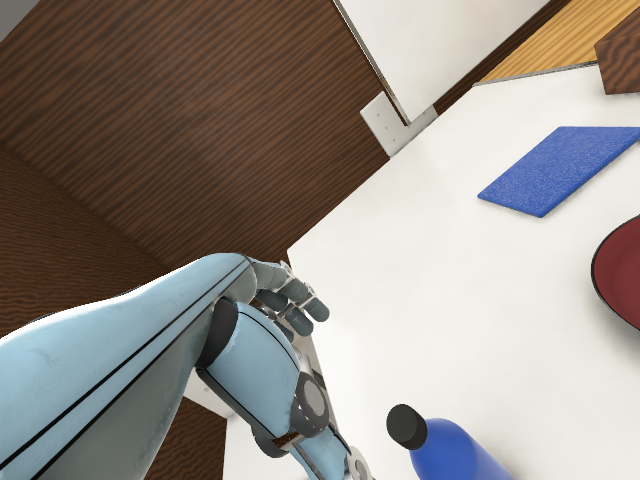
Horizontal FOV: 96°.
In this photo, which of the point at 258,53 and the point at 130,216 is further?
the point at 130,216

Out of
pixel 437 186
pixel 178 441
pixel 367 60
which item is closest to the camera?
pixel 437 186

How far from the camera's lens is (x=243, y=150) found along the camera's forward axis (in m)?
2.25

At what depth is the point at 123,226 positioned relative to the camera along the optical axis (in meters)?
2.26

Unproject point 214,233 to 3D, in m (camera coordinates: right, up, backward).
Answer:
(-0.896, 0.055, -2.436)

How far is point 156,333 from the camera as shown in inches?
2.70

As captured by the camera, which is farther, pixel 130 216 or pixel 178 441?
pixel 130 216

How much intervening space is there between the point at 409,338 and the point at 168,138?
2214 millimetres

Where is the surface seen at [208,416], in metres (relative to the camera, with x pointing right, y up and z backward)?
(-0.667, -1.056, -1.716)

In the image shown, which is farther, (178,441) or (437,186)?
(178,441)

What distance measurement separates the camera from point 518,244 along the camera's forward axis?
0.57 meters

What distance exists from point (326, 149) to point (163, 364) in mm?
2452

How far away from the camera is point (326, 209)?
258.0cm

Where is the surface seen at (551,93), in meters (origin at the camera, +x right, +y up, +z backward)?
(0.678, 0.429, -0.839)

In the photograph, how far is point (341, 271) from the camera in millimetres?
906

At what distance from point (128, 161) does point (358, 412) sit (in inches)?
91.84

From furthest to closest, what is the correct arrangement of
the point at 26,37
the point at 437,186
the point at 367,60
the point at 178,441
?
the point at 26,37
the point at 178,441
the point at 367,60
the point at 437,186

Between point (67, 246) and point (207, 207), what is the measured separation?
913mm

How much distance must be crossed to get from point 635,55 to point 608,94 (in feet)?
0.35

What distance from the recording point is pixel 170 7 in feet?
6.05

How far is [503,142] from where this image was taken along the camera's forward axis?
0.83m

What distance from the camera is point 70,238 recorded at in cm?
181.9

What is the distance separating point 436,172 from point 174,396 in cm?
100.9
